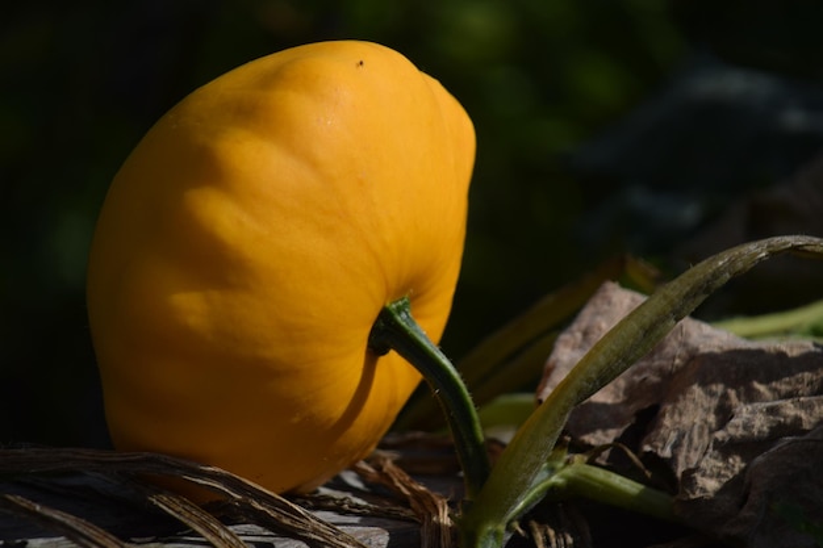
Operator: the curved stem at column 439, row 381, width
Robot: 0.008 m, roughly.
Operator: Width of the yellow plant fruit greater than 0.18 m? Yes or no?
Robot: No
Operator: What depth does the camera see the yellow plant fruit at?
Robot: 0.436 m or so.
